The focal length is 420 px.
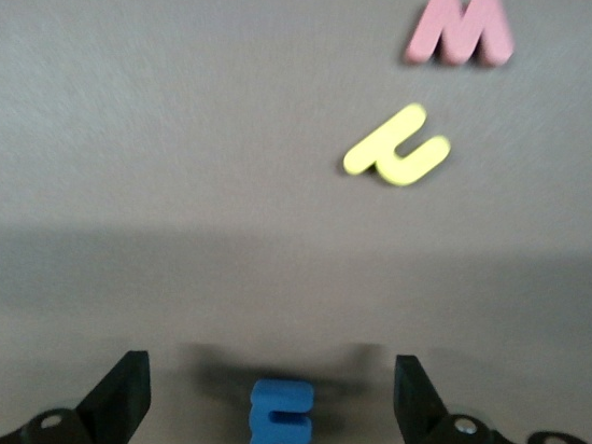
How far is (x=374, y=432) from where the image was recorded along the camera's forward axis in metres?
0.166

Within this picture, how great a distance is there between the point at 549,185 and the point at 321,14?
106mm

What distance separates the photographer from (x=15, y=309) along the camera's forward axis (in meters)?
0.169

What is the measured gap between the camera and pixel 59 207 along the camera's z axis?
0.165m

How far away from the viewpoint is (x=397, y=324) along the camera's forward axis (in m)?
0.161

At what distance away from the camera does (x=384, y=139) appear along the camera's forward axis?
0.148 m

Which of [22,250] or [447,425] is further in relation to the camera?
[22,250]

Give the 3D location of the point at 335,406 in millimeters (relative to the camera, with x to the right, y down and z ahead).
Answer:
(16, 73, 166)

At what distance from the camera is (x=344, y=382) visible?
0.164m

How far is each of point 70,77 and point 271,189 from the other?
3.51 inches

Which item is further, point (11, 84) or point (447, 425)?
point (11, 84)

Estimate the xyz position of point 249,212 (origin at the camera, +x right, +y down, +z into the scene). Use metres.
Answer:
(-0.018, -0.004, 0.161)

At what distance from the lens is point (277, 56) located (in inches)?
6.10

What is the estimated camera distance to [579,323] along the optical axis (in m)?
0.157

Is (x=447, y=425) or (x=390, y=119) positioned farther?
(x=390, y=119)

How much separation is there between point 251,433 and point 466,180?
131mm

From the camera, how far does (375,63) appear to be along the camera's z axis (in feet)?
0.503

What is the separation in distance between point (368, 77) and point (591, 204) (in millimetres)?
96

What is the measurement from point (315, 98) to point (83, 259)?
11.1 cm

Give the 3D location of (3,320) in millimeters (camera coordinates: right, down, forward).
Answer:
(-119, 40, 170)
